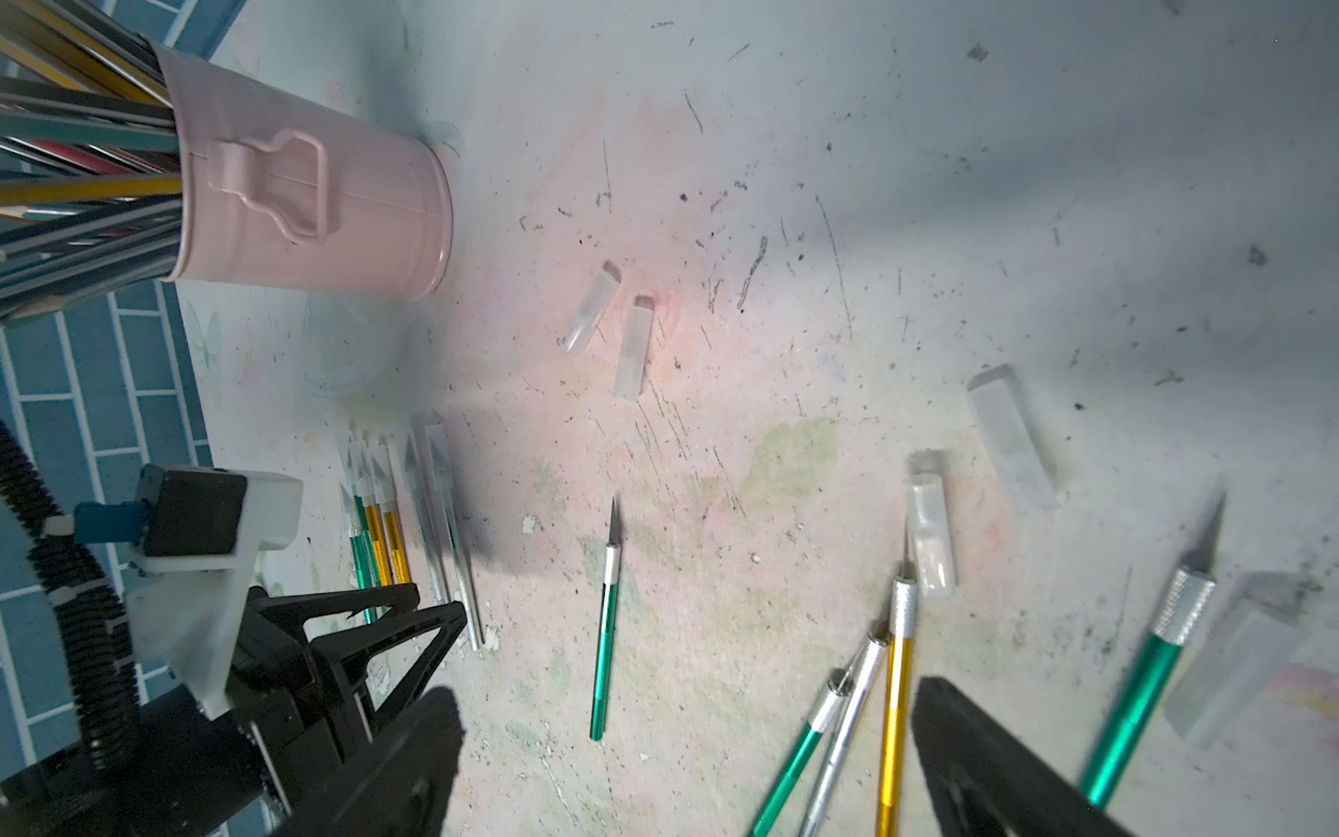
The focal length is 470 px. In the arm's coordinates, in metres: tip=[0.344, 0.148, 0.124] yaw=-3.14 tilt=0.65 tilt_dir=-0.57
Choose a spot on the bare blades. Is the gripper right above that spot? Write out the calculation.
Bare blades: at (906, 556)
Going straight down, the gripper lands at: (830, 536)
Offset right in the image: about 0.028 m
Offset up in the image: about -0.001 m
Image right, in the arm's axes = (cos(yaw), sin(yaw)) = (cos(-3.14), sin(-3.14)) = (-1.000, -0.002)
Image up, in the arm's axes = (-sin(yaw), cos(yaw)) = (0.002, -1.000)
Move = offset right * image right + offset up * image up = 0.028 * (-1.000, -0.002) + (-0.001) * (0.002, -1.000) = (-0.028, 0.001) m
Goal = tip + move = (0.344, 0.148) + (-0.028, 0.001) = (0.316, 0.149) m
Distance to move = sqrt((-0.028)^2 + 0.001^2) = 0.028 m
Lined up (within 0.02 m)? 0.028 >= 0.02, so no
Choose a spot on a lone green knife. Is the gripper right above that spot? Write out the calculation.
Lone green knife: at (604, 637)
Going straight down, the gripper lands at: (830, 536)
Offset right in the image: about -0.115 m
Offset up in the image: about -0.073 m
Image right, in the arm's axes = (cos(yaw), sin(yaw)) = (cos(-3.14), sin(-3.14)) = (-1.000, -0.002)
Image up, in the arm's axes = (-sin(yaw), cos(yaw)) = (0.002, -1.000)
Move = offset right * image right + offset up * image up = -0.115 * (-1.000, -0.002) + (-0.073) * (0.002, -1.000) = (0.115, 0.073) m
Goal = tip + move = (0.344, 0.148) + (0.115, 0.073) = (0.459, 0.221) m
Distance to move = sqrt(0.115^2 + 0.073^2) = 0.136 m
Lined up (within 0.02 m)? 0.136 >= 0.02, so no
